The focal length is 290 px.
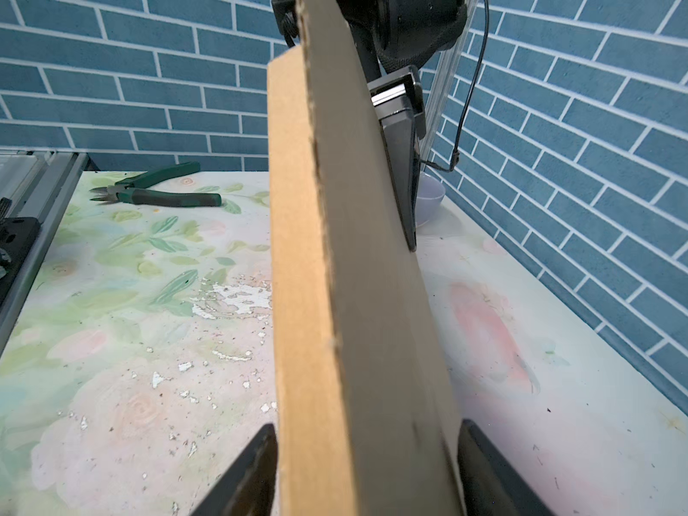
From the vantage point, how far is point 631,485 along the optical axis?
27.2 centimetres

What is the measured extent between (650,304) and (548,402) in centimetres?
23.1

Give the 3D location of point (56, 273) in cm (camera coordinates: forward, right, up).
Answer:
(36.4, -33.5, -1.8)

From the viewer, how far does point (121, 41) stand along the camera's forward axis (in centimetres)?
50.2

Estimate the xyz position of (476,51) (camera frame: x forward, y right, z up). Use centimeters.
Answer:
(63.8, 29.4, 42.3)

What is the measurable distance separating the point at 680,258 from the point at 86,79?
92.2cm

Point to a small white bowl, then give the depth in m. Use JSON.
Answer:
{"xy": [429, 201], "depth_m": 0.503}

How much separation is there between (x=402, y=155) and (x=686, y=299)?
0.47 metres

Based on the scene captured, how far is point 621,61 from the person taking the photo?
15.94 inches

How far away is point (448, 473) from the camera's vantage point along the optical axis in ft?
0.27

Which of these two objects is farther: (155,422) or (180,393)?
(180,393)

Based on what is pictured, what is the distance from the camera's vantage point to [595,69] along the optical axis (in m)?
0.43

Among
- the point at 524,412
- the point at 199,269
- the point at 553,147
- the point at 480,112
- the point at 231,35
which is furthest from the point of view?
the point at 480,112

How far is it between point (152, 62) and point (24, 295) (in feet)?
1.30

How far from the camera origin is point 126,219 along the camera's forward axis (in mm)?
455

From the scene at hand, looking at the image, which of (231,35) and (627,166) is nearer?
(627,166)

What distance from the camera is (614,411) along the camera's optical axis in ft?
1.10

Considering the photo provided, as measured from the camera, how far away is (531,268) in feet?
1.84

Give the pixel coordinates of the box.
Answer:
(323, 268)
